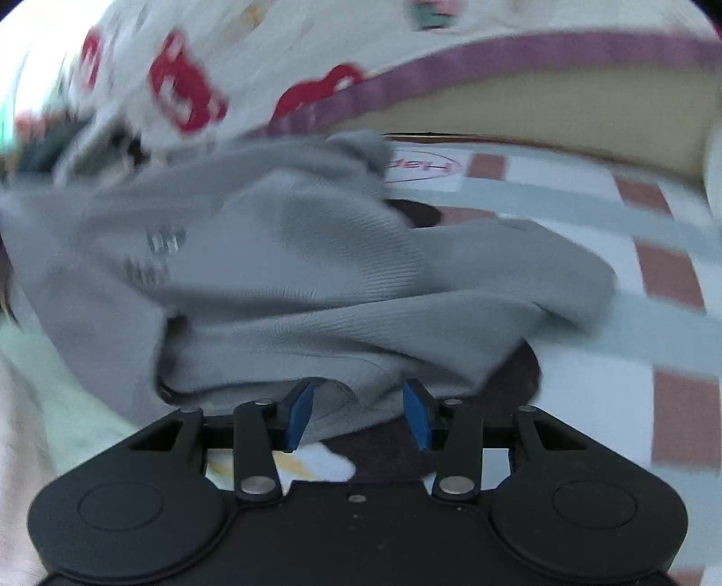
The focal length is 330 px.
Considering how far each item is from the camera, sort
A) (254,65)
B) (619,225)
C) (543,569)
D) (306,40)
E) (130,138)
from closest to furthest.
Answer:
(543,569)
(619,225)
(306,40)
(254,65)
(130,138)

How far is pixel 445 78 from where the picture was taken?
336 millimetres

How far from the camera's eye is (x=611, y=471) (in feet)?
0.163

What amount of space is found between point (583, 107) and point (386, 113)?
0.272 metres

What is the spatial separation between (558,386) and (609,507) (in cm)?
15.1

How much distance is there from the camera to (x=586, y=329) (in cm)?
18.8

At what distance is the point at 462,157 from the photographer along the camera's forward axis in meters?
0.373

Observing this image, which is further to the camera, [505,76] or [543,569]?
[505,76]

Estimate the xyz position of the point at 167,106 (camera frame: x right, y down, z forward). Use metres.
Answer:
(-0.420, -0.458, 0.555)

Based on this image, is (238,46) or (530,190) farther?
(238,46)

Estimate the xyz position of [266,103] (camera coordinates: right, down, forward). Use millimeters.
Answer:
(-154, -355, 476)

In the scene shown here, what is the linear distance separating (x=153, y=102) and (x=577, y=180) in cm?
83.5

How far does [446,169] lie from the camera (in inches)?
14.24

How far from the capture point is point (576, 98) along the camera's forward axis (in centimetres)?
27.6

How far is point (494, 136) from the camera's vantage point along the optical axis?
1.235ft

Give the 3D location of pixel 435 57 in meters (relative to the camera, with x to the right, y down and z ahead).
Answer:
(0.098, -0.315, 0.318)

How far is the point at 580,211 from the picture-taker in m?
0.268

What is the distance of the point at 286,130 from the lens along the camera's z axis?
505 mm

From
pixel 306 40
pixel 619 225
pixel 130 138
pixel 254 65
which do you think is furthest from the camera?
pixel 130 138

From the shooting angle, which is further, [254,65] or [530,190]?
[254,65]

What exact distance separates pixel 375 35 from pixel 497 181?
9.87 inches

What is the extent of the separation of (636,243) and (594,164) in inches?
6.13

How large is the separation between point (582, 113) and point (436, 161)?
0.208 metres
